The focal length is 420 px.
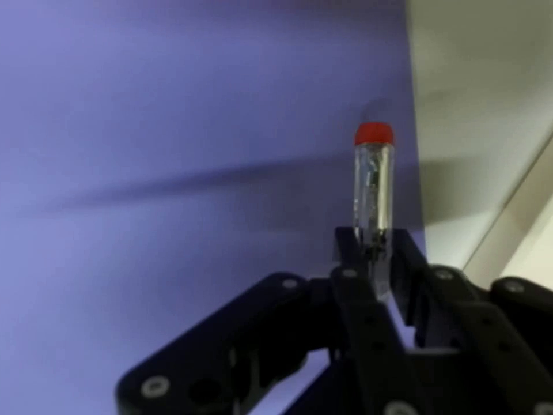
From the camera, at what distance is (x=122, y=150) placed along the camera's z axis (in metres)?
0.180

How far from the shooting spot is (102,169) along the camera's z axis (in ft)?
0.590

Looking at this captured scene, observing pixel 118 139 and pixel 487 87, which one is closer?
pixel 118 139

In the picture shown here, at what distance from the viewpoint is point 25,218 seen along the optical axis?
0.178 m

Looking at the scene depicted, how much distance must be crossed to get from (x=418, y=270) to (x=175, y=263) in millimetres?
108

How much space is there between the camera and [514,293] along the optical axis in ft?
0.372

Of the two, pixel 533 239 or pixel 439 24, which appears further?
pixel 533 239

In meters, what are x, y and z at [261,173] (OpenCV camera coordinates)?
(-0.007, -0.015, 0.192)

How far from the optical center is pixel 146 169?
0.600 feet

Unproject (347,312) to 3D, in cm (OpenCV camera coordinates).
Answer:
(1.7, 2.5, 10.0)

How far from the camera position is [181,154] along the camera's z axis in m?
0.185

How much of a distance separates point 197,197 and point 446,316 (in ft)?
0.393

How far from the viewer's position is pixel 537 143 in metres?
0.213

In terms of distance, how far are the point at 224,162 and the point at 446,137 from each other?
10.9 cm

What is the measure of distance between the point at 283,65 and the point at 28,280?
0.141 m

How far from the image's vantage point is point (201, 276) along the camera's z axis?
0.634 ft

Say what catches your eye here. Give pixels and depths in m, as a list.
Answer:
- beige tray [526,196]: 0.216 m
- purple mat [100,116]: 0.177 m
